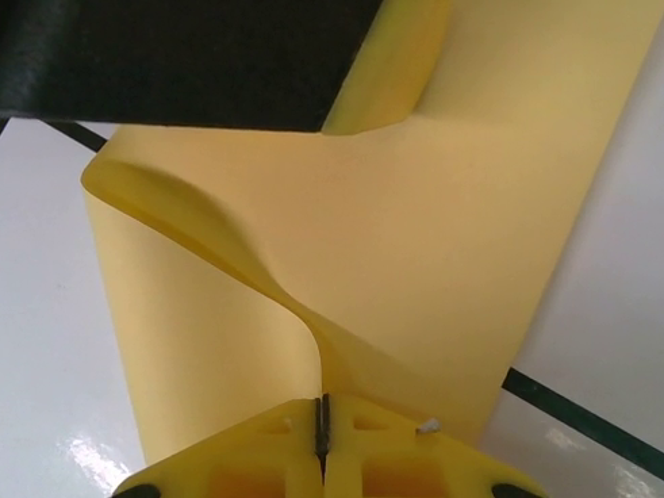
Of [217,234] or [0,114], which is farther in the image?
[217,234]

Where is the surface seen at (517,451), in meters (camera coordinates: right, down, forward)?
(0.032, 0.035, 0.095)

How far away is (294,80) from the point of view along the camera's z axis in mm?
61

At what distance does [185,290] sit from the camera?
110 mm

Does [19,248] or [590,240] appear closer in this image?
[590,240]

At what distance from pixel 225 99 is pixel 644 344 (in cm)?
8.1

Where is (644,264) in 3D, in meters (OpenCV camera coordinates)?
(0.055, 0.003, 0.095)

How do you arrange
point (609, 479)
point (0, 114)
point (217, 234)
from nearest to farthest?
1. point (0, 114)
2. point (609, 479)
3. point (217, 234)

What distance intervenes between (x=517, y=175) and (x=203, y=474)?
75 millimetres

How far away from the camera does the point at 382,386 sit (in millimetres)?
101

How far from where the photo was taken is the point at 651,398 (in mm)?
92

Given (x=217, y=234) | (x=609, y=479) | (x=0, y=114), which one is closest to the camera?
(x=0, y=114)

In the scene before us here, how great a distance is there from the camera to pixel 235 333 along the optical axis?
0.107 metres

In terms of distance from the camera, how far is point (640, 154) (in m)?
0.097

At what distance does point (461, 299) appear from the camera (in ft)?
0.329

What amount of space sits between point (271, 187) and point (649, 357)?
0.249ft

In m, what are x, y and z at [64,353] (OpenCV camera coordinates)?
(-0.060, 0.023, 0.117)

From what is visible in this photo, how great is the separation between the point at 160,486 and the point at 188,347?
4.6cm

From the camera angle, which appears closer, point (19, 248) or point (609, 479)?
point (609, 479)

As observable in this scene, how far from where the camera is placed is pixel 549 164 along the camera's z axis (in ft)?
0.330

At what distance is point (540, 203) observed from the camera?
10.0cm

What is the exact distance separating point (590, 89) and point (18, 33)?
9.5 centimetres
